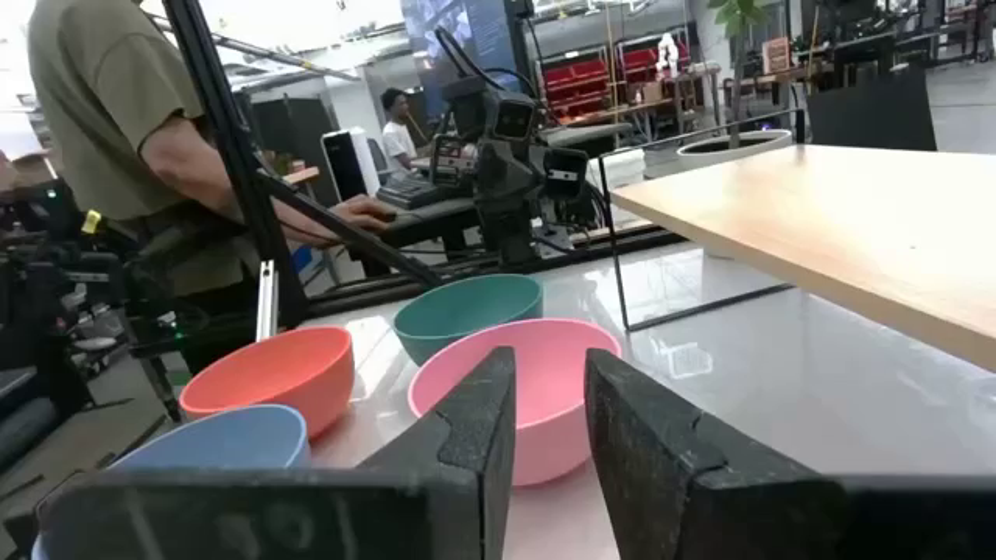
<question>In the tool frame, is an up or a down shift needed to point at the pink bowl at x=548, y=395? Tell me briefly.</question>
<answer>Shift down.</answer>
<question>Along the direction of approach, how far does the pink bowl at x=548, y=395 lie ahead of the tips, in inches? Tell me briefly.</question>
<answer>Approx. 9.7 inches.</answer>
